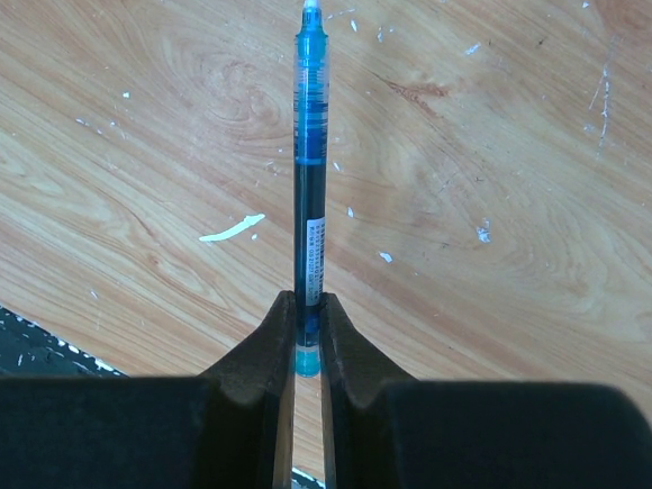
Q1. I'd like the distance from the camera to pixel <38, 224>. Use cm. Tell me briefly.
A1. Measured from the camera, pixel <38, 224> is 21.0 centimetres away.

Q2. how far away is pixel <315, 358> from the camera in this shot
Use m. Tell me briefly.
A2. From the viewpoint of this photo, pixel <315, 358> is 0.143 metres away.

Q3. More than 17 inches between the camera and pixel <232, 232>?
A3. no

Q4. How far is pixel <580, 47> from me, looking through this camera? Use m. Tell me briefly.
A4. The camera is separated from pixel <580, 47> by 0.163 metres.

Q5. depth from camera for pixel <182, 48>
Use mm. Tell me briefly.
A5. The depth of pixel <182, 48> is 175 millimetres.

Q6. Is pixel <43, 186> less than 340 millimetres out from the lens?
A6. yes

